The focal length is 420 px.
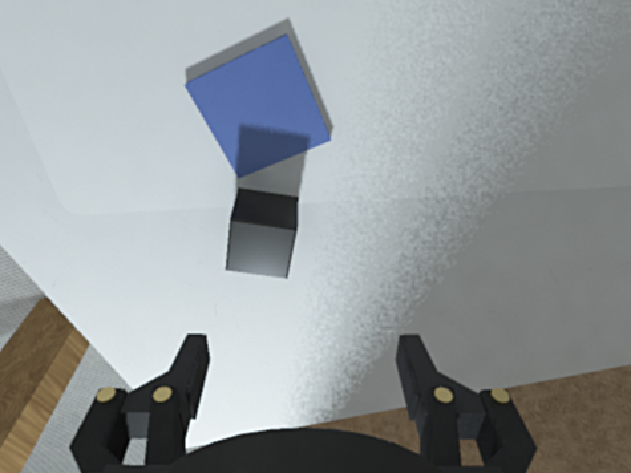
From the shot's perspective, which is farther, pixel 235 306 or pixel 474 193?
pixel 235 306

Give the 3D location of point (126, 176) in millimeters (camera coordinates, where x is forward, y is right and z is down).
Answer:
(254, -116, -37)

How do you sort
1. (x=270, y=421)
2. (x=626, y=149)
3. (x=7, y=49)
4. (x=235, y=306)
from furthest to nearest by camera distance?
(x=270, y=421) > (x=235, y=306) > (x=626, y=149) > (x=7, y=49)

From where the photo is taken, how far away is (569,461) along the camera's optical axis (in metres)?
0.504

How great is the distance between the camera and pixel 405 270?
30.3 centimetres

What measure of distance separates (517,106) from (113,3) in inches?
8.56

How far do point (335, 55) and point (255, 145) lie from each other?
65 millimetres

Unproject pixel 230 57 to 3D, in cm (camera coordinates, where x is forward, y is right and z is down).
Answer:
(21.7, -4.5, -9.3)

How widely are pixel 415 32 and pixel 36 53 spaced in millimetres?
196

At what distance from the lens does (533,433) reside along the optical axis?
540 mm

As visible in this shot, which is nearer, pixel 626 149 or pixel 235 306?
pixel 626 149

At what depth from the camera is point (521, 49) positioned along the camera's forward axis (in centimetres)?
21.9

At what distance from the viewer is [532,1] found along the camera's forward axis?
0.680ft

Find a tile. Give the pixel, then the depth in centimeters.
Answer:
(259, 108), 22.8 centimeters

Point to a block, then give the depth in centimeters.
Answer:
[262, 233], 23.4 centimeters

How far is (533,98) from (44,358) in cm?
145.1

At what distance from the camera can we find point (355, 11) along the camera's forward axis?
207 millimetres

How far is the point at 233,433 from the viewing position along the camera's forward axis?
0.418m

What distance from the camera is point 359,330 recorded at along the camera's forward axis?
0.337 metres
